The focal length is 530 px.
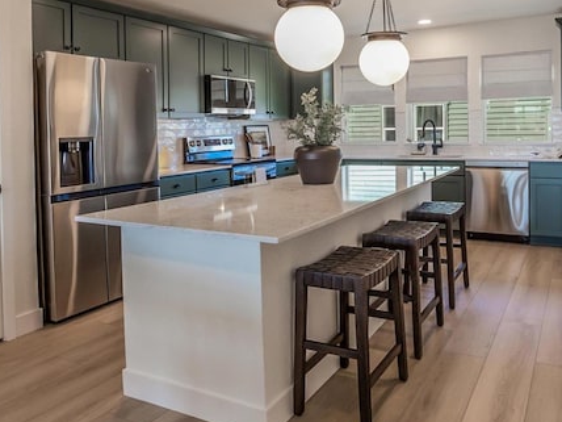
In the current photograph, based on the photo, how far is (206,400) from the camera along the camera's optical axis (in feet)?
7.69

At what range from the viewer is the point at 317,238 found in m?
2.56

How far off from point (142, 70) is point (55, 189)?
115 cm

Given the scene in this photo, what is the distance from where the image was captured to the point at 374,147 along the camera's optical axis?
6.76 m

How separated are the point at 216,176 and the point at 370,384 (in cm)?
333

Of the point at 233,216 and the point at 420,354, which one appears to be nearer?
the point at 233,216

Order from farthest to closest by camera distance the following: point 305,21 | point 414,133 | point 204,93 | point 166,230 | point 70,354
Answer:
1. point 414,133
2. point 204,93
3. point 70,354
4. point 305,21
5. point 166,230

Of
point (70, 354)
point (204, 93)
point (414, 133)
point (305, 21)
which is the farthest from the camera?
point (414, 133)

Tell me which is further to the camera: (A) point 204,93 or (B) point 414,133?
(B) point 414,133

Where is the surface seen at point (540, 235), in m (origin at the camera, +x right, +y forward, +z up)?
(2.67, 5.33, -0.26)

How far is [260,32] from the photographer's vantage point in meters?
6.36

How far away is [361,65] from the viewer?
11.8 feet

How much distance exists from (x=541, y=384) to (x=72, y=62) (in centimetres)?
335

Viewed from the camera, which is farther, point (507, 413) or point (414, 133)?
point (414, 133)

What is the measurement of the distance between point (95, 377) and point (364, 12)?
4152 millimetres

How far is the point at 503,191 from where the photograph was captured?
551cm

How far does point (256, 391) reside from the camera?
2.20 metres

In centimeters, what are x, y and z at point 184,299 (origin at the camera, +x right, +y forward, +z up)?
(-42, 237, -38)

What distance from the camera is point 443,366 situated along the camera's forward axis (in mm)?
2746

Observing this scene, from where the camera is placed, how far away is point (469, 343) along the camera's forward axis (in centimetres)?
301

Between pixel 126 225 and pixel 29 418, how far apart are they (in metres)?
1.01

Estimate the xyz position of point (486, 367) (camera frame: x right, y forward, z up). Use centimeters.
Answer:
(106, 270, -80)

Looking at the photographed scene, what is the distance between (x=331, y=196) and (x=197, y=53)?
10.3ft
